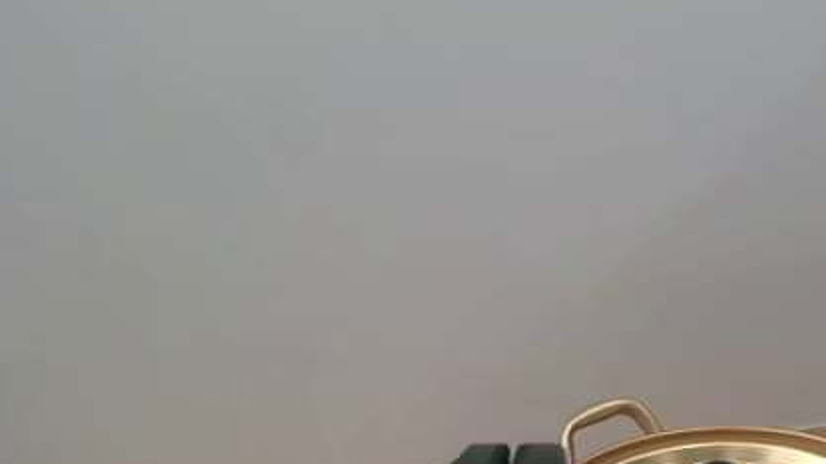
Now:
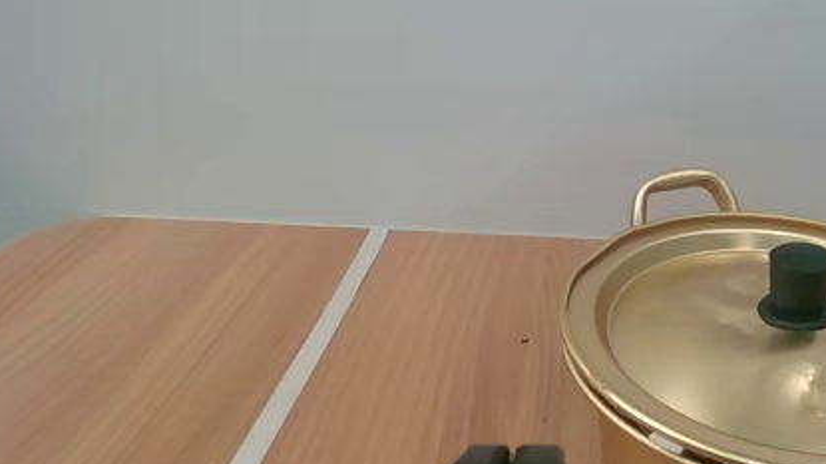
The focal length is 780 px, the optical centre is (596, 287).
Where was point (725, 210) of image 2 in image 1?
[647, 432]
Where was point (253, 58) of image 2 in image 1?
[194, 368]
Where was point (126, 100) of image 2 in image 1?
[74, 429]
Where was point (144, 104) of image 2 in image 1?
[92, 430]
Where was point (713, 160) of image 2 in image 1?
[638, 375]
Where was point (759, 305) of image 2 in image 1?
out of view
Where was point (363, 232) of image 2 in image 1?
out of view
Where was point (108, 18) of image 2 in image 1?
[53, 359]
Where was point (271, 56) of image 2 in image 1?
[210, 363]
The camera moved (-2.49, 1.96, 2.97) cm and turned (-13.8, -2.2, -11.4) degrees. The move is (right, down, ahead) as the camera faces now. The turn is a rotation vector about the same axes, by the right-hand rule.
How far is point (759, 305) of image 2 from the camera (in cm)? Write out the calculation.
Same point in image 1: out of view, so can't triangulate
Depth by eye ~ 29.0 cm
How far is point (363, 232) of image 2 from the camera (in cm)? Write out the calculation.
Same point in image 1: out of view, so can't triangulate
Depth by eye ~ 49.9 cm
